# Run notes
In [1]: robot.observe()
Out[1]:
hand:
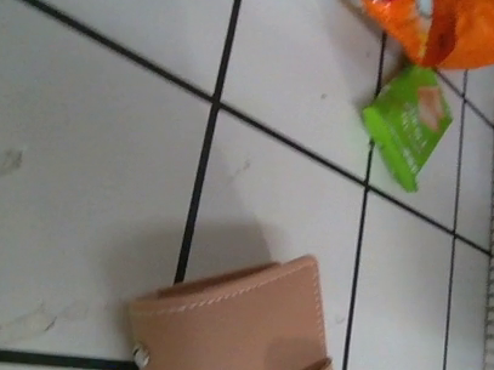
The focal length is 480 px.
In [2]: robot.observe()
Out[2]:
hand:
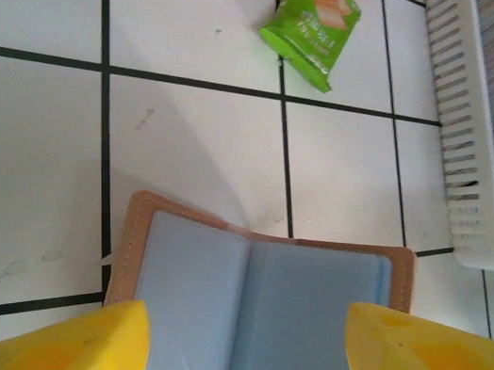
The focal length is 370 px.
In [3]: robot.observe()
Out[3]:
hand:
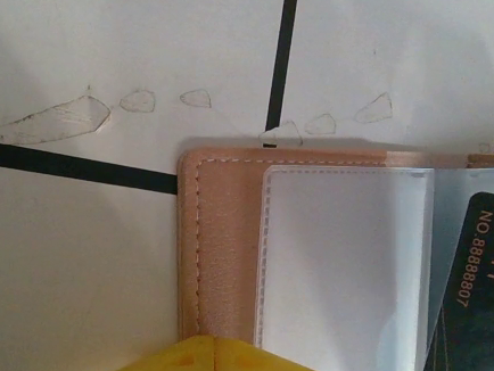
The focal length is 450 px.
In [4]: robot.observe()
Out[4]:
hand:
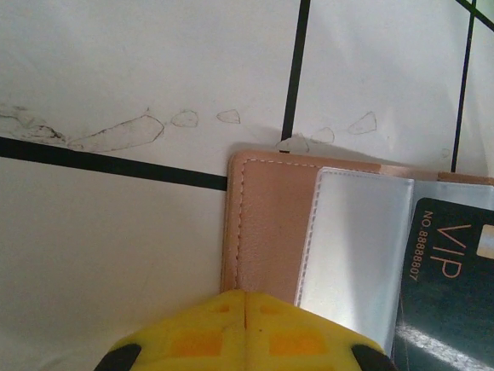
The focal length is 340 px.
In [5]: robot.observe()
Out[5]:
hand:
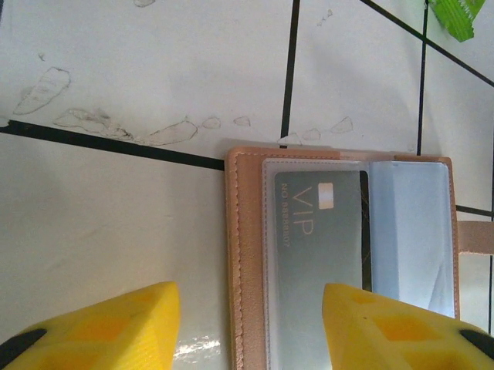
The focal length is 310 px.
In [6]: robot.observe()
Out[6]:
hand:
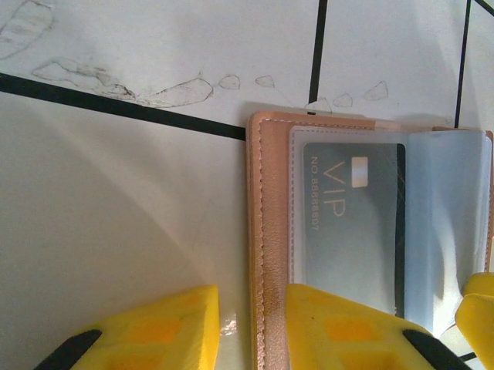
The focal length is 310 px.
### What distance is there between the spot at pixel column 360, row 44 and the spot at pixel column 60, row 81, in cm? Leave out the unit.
10.7

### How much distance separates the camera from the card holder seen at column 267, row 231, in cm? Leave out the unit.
9.4

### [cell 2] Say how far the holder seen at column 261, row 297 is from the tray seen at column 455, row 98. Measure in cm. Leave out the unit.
23.0

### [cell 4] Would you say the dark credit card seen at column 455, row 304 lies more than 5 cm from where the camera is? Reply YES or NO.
YES

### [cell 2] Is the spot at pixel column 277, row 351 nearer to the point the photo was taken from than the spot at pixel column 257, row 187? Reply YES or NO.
YES

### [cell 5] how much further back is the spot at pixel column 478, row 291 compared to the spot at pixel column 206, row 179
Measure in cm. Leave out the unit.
10.2

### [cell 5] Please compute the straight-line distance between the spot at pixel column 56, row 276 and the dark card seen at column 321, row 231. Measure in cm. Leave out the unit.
9.4

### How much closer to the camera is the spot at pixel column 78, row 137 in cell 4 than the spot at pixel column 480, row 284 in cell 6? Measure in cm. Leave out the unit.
7.9

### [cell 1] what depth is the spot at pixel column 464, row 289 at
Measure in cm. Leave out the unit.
30.6

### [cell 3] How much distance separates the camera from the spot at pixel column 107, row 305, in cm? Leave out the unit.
8.4

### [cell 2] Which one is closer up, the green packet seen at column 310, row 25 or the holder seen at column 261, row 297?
holder

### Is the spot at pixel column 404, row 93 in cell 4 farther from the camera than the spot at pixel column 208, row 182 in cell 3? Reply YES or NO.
YES

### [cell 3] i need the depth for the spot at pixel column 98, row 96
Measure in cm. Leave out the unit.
8.2

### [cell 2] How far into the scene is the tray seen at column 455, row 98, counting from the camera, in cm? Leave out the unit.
28.6

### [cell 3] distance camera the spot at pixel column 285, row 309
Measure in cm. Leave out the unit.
10.5

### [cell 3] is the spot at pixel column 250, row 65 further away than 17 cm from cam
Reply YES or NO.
NO

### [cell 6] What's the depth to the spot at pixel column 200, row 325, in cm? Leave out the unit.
6.6

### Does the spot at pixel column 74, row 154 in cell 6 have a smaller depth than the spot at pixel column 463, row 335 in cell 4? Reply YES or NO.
YES

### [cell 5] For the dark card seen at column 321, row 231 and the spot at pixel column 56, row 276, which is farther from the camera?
dark card seen at column 321, row 231

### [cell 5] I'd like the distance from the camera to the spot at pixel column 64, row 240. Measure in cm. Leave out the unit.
8.8

